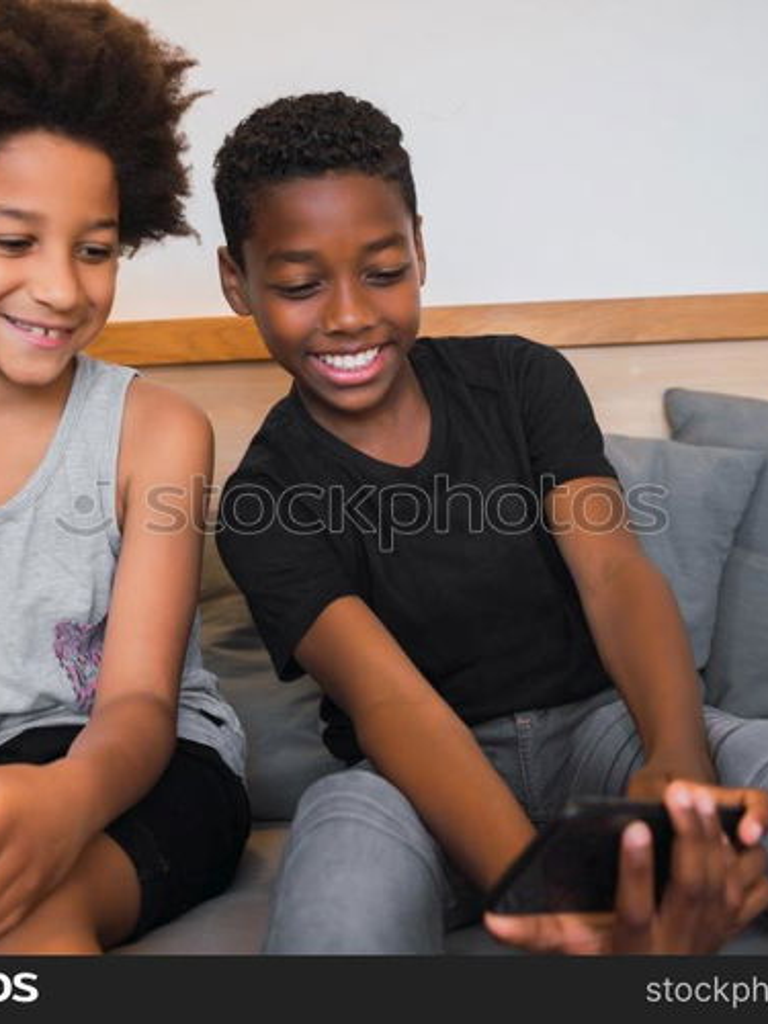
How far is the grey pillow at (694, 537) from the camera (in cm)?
131.2
